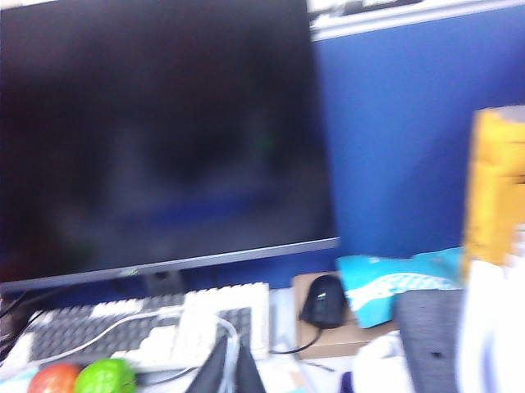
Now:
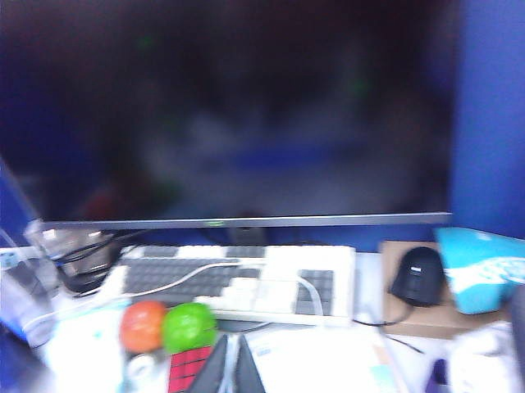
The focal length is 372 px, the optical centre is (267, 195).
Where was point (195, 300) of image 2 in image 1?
[111, 357]
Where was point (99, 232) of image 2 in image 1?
[2, 300]
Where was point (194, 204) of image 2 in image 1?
[106, 254]
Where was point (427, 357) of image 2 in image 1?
[337, 373]
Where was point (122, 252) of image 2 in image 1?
[28, 320]
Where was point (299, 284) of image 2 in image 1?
[218, 325]
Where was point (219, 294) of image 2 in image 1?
[137, 347]
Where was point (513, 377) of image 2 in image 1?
[403, 373]
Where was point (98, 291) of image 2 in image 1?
[2, 363]
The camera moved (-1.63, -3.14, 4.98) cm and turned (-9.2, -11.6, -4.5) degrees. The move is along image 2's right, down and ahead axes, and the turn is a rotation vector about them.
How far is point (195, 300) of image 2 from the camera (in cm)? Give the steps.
In image 1: (111, 357)
Lens distortion: small
Corrected for the turn = (111, 357) rotated by (9.2, 11.6, 4.5) degrees = (191, 274)
Shift in y = 274 - 300 = -26 px
Pixels from centre = 274 - 195 = 79 px
Depth = (focal length * move down - pixels from centre * move ahead) / shift = (372 * (-3.14) - 79 * 4.98) / (-26) = (-1168.08 - 393.42) / (-26) = -1561.5 / (-26) = 60.1 cm
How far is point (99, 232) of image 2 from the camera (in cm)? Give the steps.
In image 1: (2, 300)
Lens distortion: small
Corrected for the turn = (2, 300) rotated by (9.2, 11.6, 4.5) degrees = (103, 214)
Shift in y = 214 - 232 = -18 px
Pixels from centre = 214 - 195 = 19 px
Depth = (focal length * move down - pixels from centre * move ahead) / shift = (372 * (-3.14) - 19 * 4.98) / (-18) = (-1168.08 - 94.62) / (-18) = -1262.7 / (-18) = 70.2 cm
